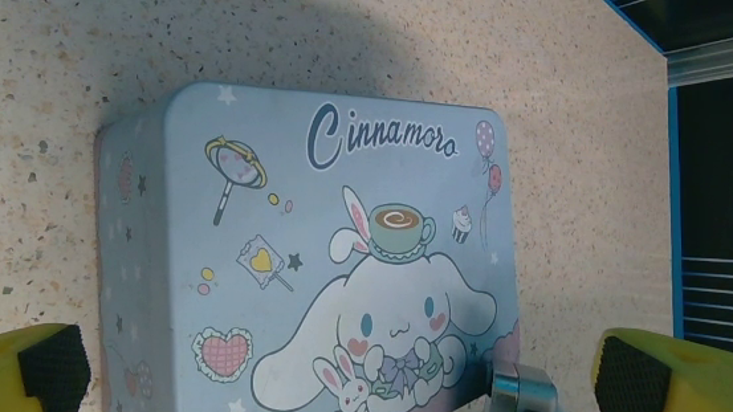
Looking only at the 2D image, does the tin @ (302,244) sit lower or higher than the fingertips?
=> higher
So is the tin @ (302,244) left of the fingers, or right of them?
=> left
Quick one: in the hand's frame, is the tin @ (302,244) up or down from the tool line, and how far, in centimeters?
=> down by 2.7 cm
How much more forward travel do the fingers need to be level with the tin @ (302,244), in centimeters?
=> 7.1 cm
